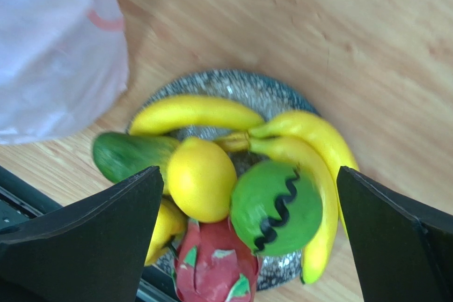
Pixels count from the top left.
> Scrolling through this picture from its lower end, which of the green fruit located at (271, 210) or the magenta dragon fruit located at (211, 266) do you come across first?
The magenta dragon fruit
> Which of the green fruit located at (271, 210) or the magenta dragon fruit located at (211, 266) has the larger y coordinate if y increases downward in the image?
The magenta dragon fruit
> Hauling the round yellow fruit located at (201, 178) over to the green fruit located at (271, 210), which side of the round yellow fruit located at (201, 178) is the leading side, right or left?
Right
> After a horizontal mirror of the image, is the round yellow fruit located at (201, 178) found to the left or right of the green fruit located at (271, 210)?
Right
